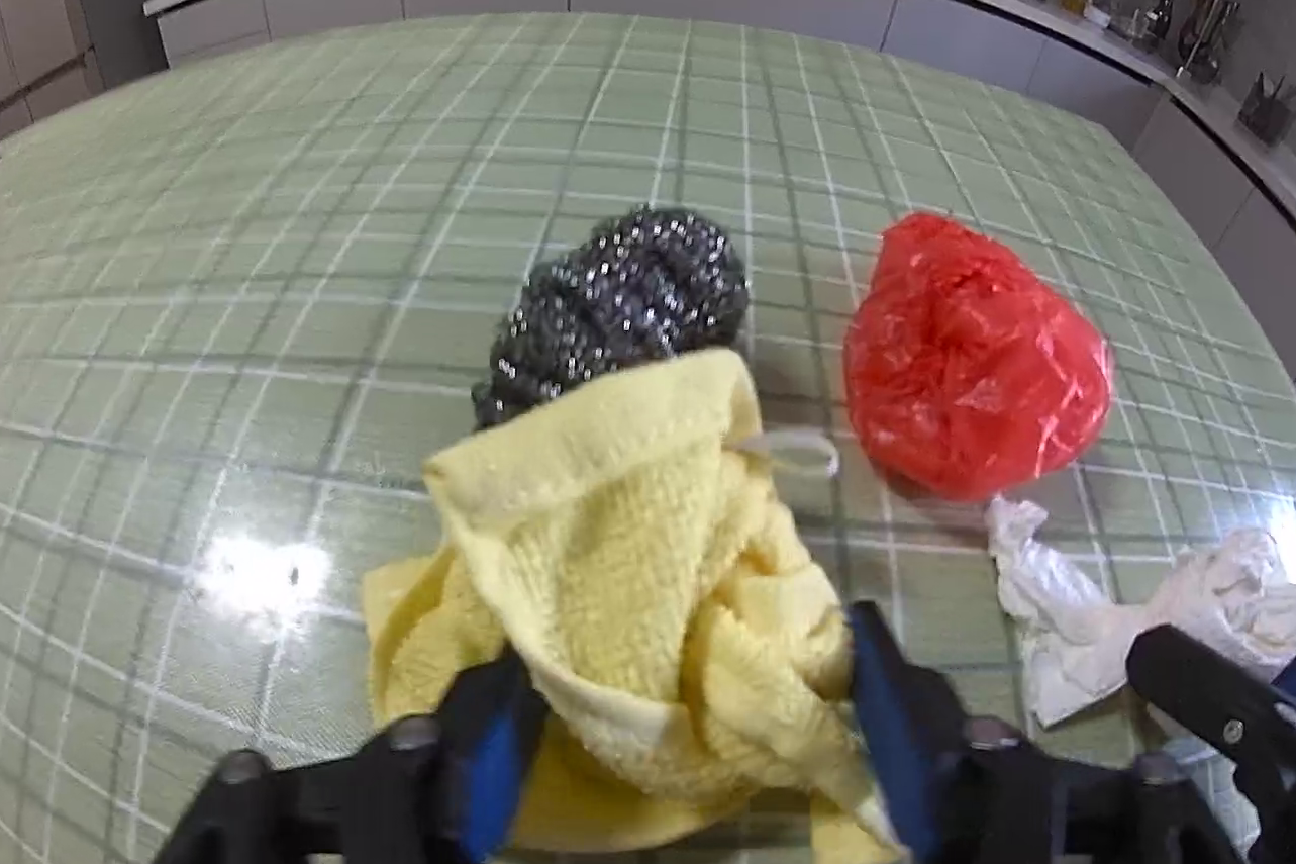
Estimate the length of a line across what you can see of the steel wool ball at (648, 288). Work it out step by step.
Real size ≈ 6.5 cm
Endpoints: (495, 339), (741, 258)
Apparent size = sqrt((741 - 495)^2 + (339 - 258)^2) = 259 px
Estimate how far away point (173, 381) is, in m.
0.156
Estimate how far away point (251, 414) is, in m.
0.154
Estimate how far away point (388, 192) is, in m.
0.219
